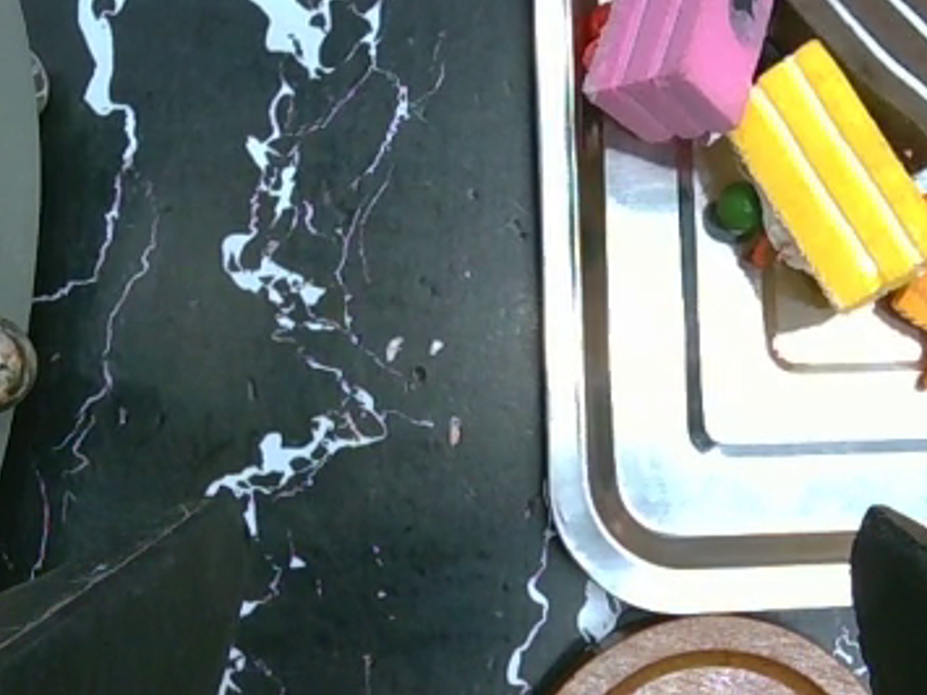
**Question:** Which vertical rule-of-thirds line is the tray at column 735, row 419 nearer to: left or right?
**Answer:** right

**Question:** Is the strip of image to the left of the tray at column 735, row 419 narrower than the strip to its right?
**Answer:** no

